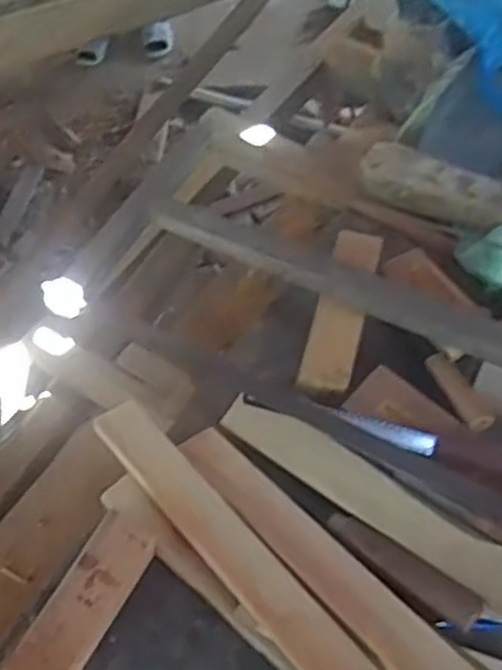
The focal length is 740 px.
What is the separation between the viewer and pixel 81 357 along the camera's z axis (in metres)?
0.79

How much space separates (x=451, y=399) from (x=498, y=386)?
79mm

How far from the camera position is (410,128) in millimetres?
995

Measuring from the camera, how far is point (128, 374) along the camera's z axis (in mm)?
779

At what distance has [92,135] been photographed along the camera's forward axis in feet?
7.41

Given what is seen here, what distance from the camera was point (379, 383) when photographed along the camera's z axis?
2.378 feet

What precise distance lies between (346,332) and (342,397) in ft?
0.25

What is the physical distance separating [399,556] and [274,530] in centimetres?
10.4

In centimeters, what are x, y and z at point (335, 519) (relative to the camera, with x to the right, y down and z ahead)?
(7.2, 16.1, 64.7)

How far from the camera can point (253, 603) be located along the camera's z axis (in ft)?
1.93

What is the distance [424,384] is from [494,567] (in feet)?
0.63

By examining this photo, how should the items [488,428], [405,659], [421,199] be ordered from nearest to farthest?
[405,659] < [488,428] < [421,199]

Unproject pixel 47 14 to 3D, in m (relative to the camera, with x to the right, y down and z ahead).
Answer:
(-0.368, -0.559, 1.393)

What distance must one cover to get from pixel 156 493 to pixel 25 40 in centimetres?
105.2

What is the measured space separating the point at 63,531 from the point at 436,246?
1.733 feet

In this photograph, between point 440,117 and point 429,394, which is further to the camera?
point 440,117

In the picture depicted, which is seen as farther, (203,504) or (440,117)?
(440,117)

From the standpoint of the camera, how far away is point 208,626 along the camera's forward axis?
1.979 ft

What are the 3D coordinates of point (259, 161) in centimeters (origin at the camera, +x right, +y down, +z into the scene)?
(0.5, -21.4, 101.9)

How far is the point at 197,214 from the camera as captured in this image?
0.84 m

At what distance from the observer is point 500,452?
70.1cm

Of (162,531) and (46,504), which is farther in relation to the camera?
(46,504)

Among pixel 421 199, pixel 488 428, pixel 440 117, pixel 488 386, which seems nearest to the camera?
pixel 488 428
